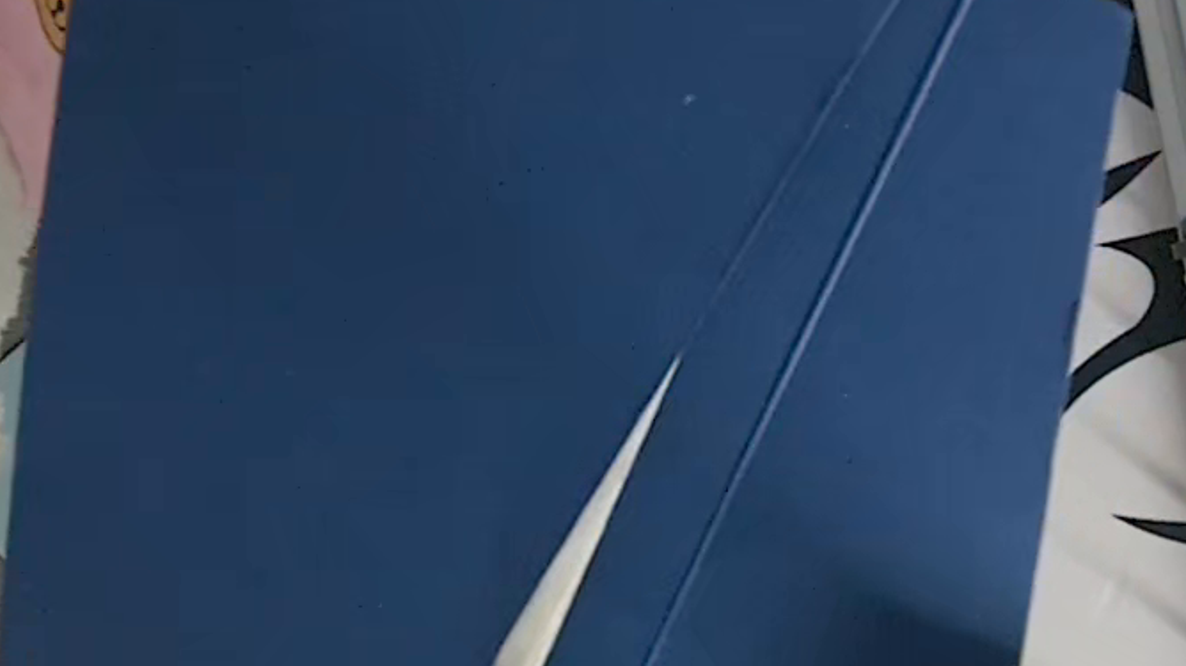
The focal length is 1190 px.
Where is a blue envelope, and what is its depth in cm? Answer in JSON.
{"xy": [569, 114], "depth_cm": 16.4}
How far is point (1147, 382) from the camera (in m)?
0.640
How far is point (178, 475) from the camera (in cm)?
19.7
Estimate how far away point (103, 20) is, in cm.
17.9
